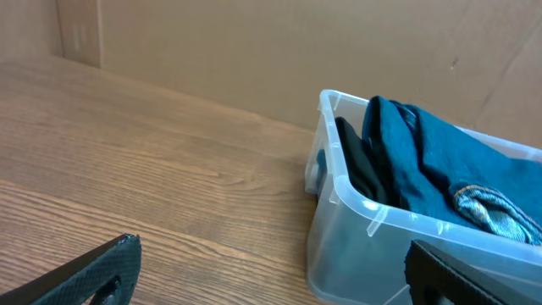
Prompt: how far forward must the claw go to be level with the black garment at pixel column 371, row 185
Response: About 16.5 cm along the axis.

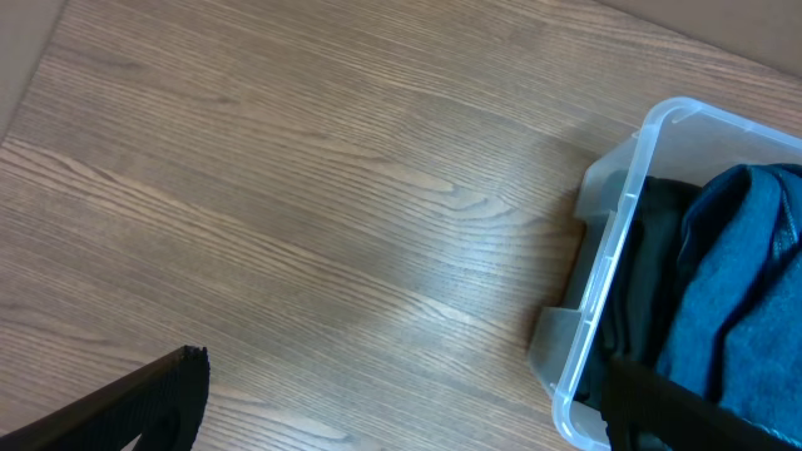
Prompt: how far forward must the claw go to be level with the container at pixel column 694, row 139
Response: About 27.5 cm along the axis.

